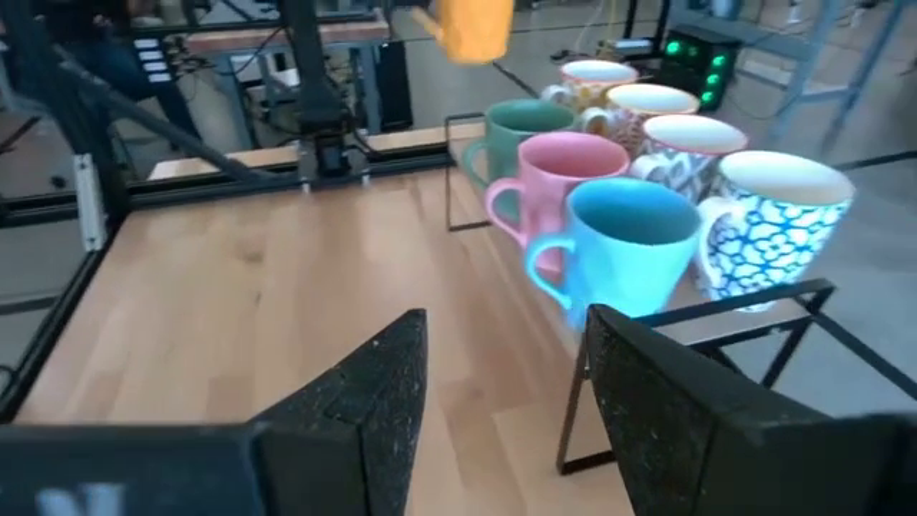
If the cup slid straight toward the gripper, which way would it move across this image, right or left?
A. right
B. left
B. left
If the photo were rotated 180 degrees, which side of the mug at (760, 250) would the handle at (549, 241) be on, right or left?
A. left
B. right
B. right
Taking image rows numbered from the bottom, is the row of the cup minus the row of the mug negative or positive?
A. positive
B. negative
A. positive
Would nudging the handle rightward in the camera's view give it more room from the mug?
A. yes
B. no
B. no
